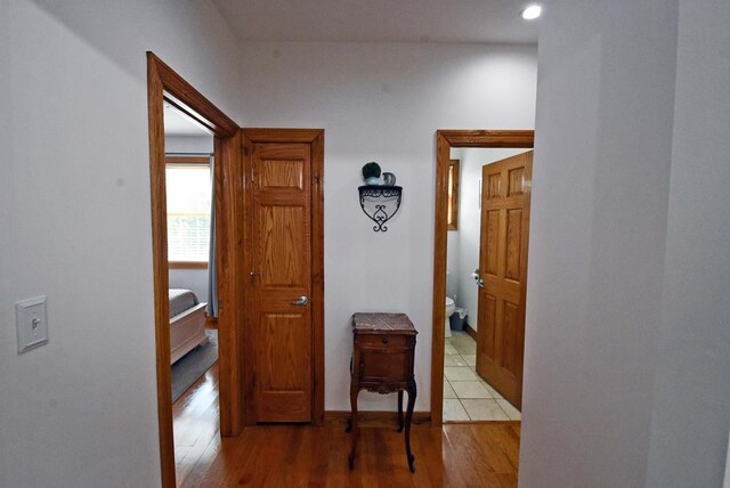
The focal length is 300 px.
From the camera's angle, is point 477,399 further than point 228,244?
Yes

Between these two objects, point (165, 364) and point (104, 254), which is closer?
point (104, 254)

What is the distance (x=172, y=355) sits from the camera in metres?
3.02

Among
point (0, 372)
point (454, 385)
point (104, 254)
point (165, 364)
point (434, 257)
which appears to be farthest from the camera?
point (454, 385)

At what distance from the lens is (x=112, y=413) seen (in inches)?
40.5

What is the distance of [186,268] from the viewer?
458 cm

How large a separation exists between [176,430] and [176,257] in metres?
3.06

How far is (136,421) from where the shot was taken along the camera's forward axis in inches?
45.4

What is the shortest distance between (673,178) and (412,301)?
1820 mm

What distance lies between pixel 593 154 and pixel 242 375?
2445mm

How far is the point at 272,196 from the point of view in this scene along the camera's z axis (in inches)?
88.2

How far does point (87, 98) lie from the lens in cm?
92

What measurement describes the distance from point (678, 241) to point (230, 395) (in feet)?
8.26

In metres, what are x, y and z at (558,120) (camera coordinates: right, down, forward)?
(0.66, -0.43, 1.02)

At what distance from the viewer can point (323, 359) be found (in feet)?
7.54

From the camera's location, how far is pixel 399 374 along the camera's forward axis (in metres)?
1.95

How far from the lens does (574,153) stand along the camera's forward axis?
3.07 feet

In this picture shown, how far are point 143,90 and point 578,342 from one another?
1803 millimetres

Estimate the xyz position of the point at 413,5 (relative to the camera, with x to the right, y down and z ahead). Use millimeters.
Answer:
(296, -1461, 1816)

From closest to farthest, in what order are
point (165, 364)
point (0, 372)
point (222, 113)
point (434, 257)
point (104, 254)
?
point (0, 372)
point (104, 254)
point (165, 364)
point (222, 113)
point (434, 257)

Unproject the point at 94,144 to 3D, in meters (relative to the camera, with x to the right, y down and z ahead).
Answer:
(-0.87, -0.32, 0.95)

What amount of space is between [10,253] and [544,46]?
5.72 feet

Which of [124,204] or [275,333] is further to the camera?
[275,333]
